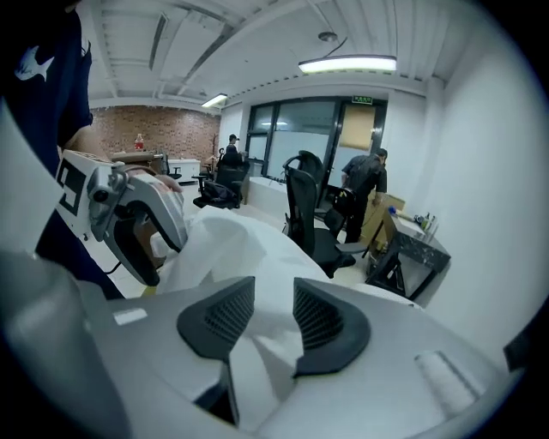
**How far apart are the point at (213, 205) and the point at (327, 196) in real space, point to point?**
about 230 cm

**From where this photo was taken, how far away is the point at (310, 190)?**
about 55 cm

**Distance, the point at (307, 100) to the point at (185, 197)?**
about 371 cm

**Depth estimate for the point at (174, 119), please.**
about 289 cm

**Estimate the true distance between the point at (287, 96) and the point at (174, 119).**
about 350 cm

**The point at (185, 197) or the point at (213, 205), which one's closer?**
the point at (213, 205)

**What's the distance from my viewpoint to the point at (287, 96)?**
about 248 cm

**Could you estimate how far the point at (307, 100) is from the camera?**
about 234 cm

